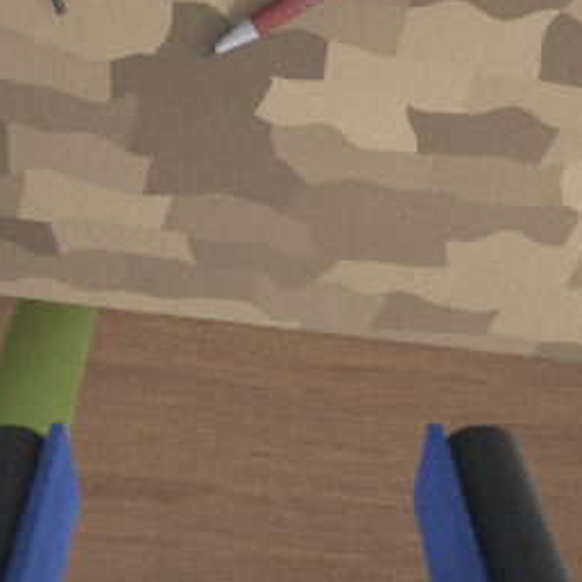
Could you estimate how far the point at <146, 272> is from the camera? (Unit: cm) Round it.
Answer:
Roughly 42 cm.
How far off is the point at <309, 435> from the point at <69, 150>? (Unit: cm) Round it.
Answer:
Roughly 109 cm.
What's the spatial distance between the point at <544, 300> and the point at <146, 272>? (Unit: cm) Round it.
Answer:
Roughly 24 cm.
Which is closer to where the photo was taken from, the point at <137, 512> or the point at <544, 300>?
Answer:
The point at <544, 300>.
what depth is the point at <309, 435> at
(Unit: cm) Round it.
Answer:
Roughly 139 cm.
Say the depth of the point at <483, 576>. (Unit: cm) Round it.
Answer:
Roughly 9 cm.
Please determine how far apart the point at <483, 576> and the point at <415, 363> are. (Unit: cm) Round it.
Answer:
Roughly 124 cm.
